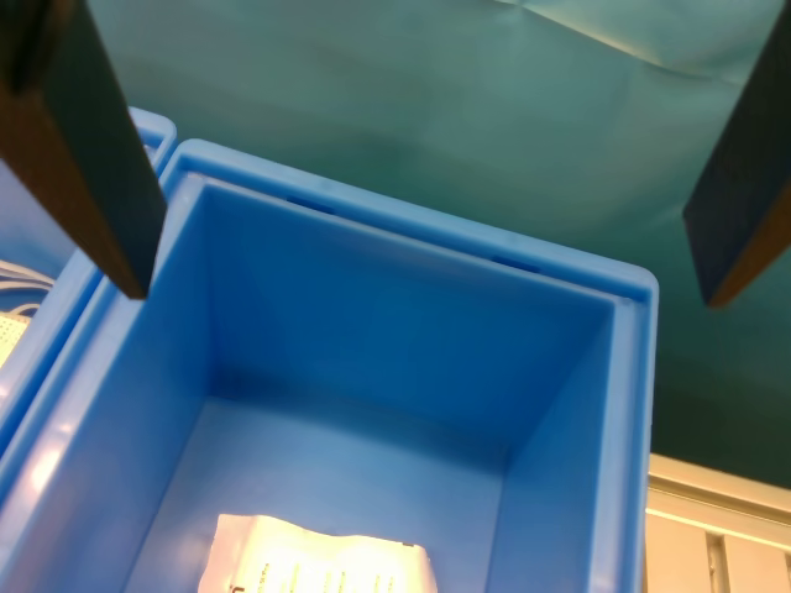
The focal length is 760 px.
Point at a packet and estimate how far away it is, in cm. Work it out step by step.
Position in the image: (324, 559)
Opposite edges: (209, 553), (427, 553)
Span in pixels = 427 − 209 = 218 px
Real span ≈ 8.3 cm
Depth = focal length × real span ÷ span in pixels = 760 × 8.3 ÷ 218 = 28.9 cm
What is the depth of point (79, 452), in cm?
19.2
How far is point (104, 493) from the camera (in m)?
0.222
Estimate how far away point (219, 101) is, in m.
0.383
